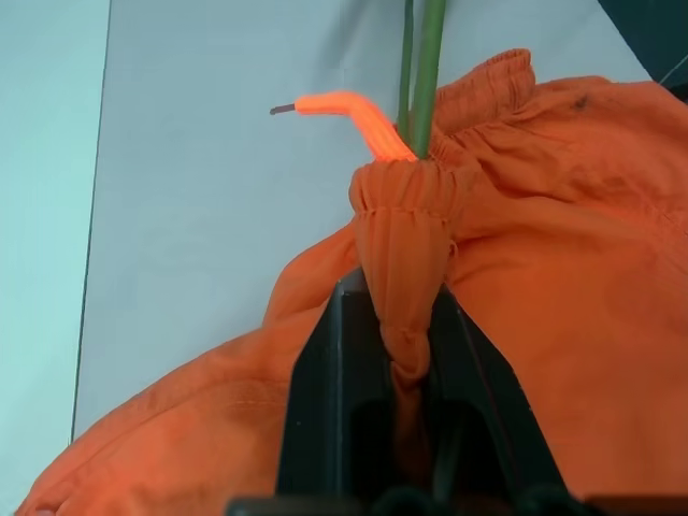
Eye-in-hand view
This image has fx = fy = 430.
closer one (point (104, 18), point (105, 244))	point (105, 244)
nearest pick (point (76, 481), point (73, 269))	point (76, 481)
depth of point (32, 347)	11.0in
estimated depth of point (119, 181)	12.4in
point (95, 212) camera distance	12.2in
